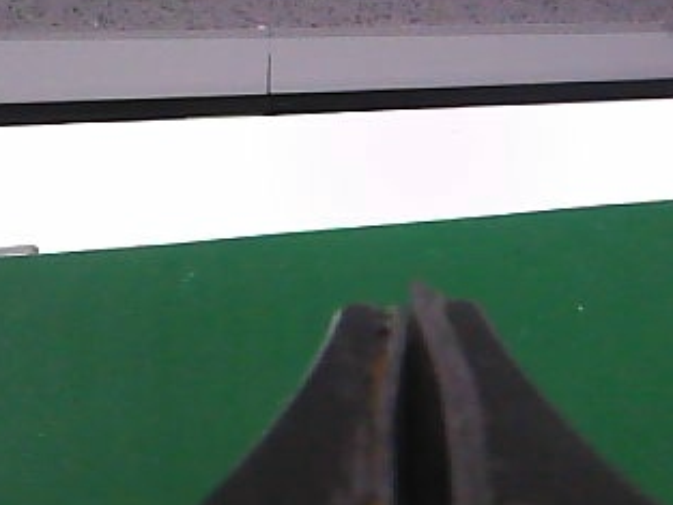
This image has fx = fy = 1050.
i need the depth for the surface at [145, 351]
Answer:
36.6 cm
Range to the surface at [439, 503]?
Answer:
10.0 cm
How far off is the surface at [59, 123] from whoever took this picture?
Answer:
58.7 cm
